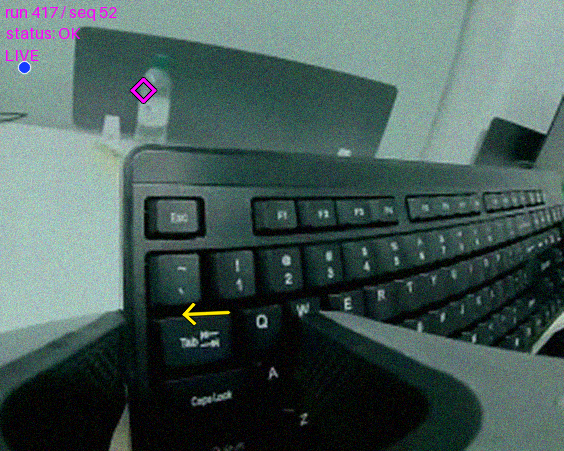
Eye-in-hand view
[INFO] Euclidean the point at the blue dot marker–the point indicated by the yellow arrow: 42.3 inches
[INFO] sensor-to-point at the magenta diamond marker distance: 20.3 inches
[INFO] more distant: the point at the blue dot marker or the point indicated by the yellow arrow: The point at the blue dot marker
